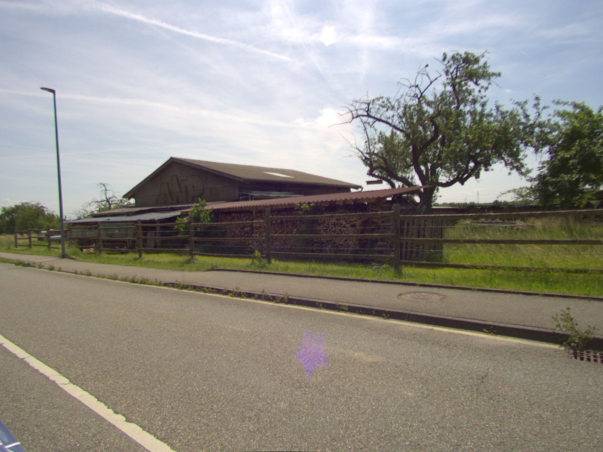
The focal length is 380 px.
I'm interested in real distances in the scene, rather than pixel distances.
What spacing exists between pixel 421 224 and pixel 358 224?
2.05m

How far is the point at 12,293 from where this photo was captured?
29.2 feet

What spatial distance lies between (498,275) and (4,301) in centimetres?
1032

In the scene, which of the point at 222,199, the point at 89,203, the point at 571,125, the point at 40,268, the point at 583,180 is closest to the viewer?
the point at 583,180

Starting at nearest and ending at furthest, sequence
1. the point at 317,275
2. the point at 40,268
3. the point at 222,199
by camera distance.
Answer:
1. the point at 317,275
2. the point at 40,268
3. the point at 222,199

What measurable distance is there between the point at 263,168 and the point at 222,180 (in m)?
11.0

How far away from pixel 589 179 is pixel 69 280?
16.8m

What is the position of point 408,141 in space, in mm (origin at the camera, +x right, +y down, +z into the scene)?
(5322, -4085, 19110)

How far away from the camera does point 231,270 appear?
10422 mm

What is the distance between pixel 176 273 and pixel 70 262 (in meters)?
8.60

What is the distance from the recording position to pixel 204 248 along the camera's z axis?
17991 millimetres

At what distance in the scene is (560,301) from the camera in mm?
5721

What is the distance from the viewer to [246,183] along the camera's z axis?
24633 millimetres

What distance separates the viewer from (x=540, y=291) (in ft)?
20.4

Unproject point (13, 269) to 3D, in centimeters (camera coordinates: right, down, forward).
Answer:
(-1235, 181, 1543)

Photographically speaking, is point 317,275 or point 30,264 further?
point 30,264

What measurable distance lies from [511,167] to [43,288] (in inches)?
872

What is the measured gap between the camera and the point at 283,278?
8840 mm

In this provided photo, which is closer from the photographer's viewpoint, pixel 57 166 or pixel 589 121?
pixel 589 121

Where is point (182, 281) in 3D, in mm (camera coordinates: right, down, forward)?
(-2968, 1346, 9232)

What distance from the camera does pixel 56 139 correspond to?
58.9 feet

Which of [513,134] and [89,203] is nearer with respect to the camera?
[513,134]

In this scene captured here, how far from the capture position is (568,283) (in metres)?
6.59
